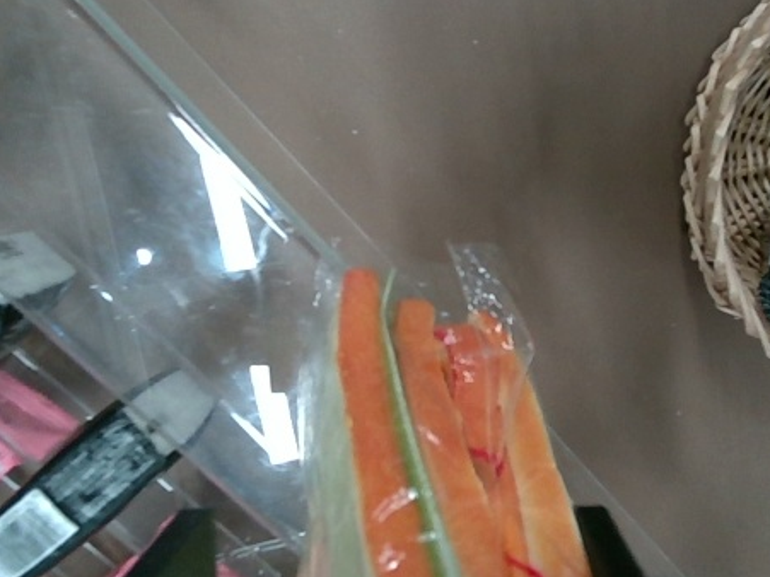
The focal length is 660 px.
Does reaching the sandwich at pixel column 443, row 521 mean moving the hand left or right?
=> right
